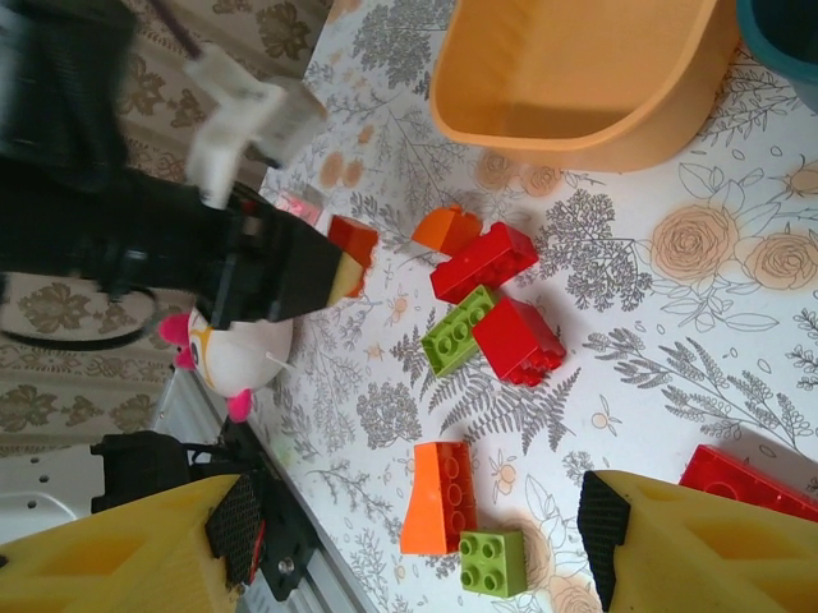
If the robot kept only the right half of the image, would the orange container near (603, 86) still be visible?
yes
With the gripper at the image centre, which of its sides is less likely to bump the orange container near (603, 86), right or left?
left
